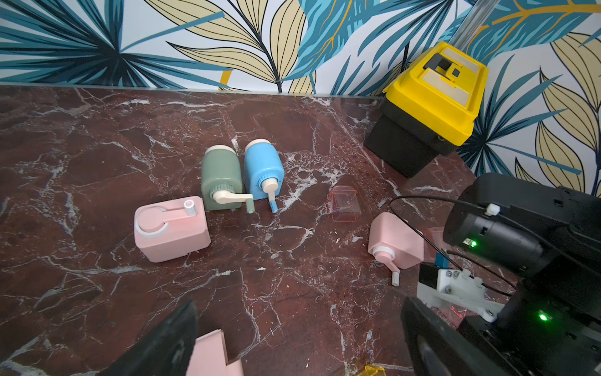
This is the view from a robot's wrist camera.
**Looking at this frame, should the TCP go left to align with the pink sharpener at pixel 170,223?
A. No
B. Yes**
B

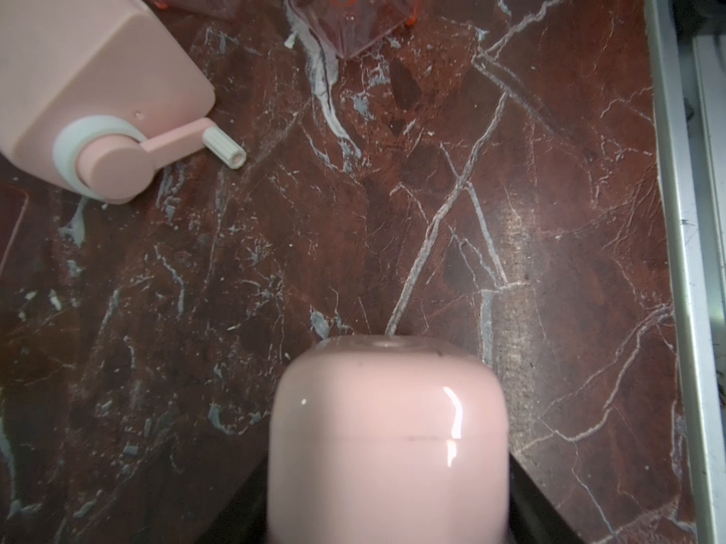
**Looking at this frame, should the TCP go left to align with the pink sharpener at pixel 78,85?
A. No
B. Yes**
B

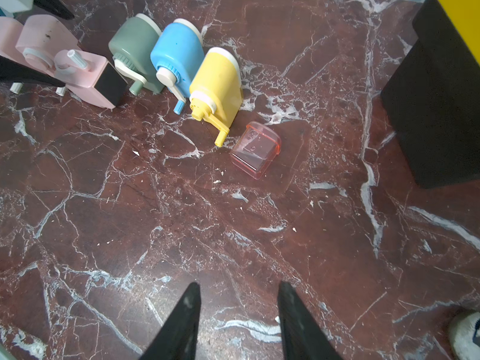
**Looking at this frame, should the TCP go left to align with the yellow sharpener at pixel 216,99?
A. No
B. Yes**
B

